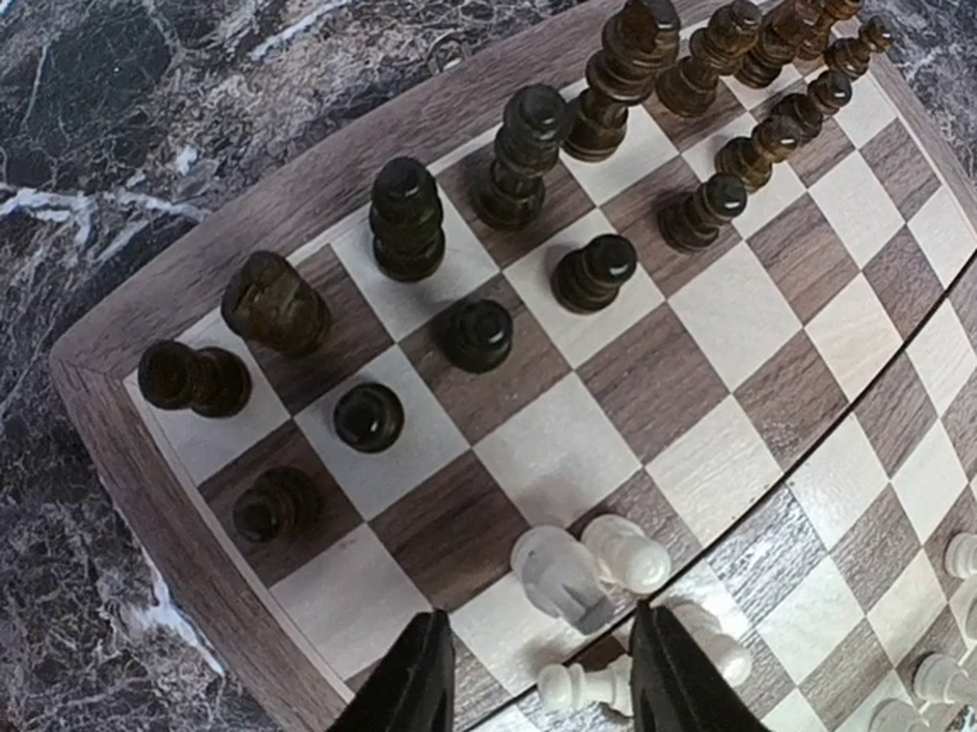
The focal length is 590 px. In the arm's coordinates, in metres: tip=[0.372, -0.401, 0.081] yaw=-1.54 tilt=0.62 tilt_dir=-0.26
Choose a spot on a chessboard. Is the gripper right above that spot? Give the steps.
Chessboard: pixel (799, 396)
Where the gripper would land: (512, 586)
Offset right in the picture ≈ 0.081 m
Offset up in the picture ≈ 0.043 m
Picture right, in the arm's axes = (cos(yaw), sin(yaw)) = (cos(-1.54), sin(-1.54)) = (0.031, -1.000)
Picture up, in the arm's axes = (-sin(yaw), cos(yaw)) = (1.000, 0.031)
Move = offset right × picture right + offset up × picture up = 0.081 × (0.031, -1.000) + 0.043 × (1.000, 0.031) = (0.046, -0.080) m
Target = tip + move = (0.372, -0.401) + (0.046, -0.080) = (0.418, -0.481) m
Length of the move = √(0.046² + (-0.080)²) = 0.092 m
Lined up (within 0.02 m)? 0.092 ≥ 0.02, so no
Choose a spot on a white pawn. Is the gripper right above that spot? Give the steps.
White pawn: pixel (942, 681)
Where the gripper would land: (512, 586)
Offset right in the picture ≈ 0.140 m
Offset up in the picture ≈ -0.058 m
Picture right, in the arm's axes = (cos(yaw), sin(yaw)) = (cos(-1.54), sin(-1.54)) = (0.031, -1.000)
Picture up, in the arm's axes = (-sin(yaw), cos(yaw)) = (1.000, 0.031)
Move = offset right × picture right + offset up × picture up = 0.140 × (0.031, -1.000) + (-0.058) × (1.000, 0.031) = (-0.054, -0.142) m
Target = tip + move = (0.372, -0.401) + (-0.054, -0.142) = (0.318, -0.543) m
Length of the move = √((-0.054)² + (-0.142)²) = 0.152 m
Lined up (within 0.02 m)? 0.152 ≥ 0.02, so no
